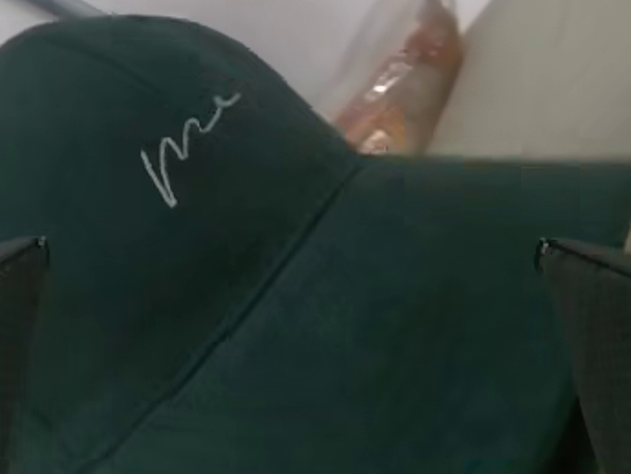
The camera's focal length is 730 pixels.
[INFO] pixel (149, 341) distance from viewpoint: 17cm
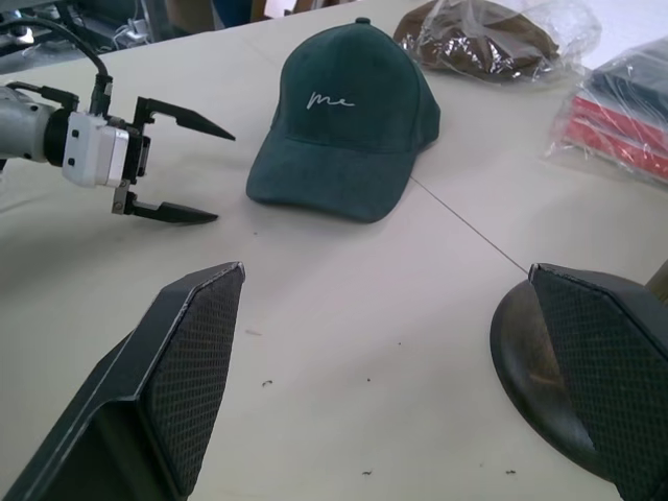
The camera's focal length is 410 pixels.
[INFO] pixel (623, 358) distance from viewpoint: 7cm
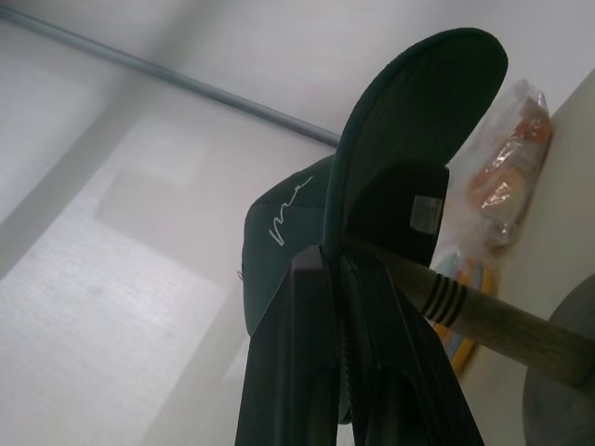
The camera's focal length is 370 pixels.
[INFO] pixel (549, 342) distance from viewpoint: 14cm
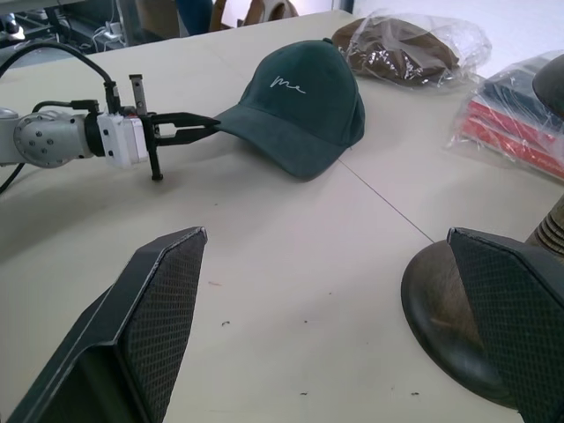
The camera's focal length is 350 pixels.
[INFO] pixel (254, 179) distance from viewpoint: 43cm
